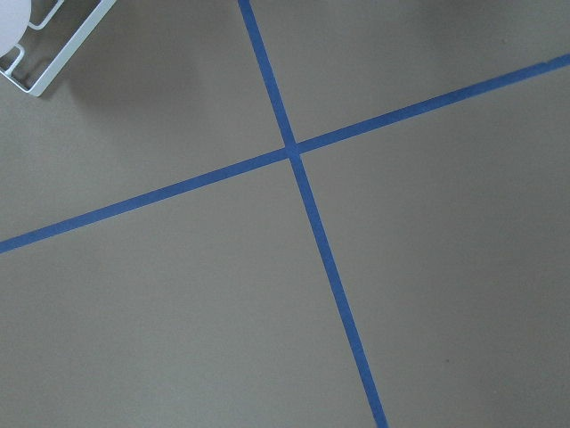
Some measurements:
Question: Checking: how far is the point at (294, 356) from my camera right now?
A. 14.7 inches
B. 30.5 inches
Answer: A

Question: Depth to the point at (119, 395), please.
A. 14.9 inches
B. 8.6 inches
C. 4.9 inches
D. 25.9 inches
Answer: A

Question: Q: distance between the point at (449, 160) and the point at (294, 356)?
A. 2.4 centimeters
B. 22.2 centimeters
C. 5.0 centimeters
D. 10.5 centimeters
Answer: B

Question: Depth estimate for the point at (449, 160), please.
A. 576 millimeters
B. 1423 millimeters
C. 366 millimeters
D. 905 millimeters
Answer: C

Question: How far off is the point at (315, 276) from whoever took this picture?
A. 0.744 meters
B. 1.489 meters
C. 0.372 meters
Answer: C

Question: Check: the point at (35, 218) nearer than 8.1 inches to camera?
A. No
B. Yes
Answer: A

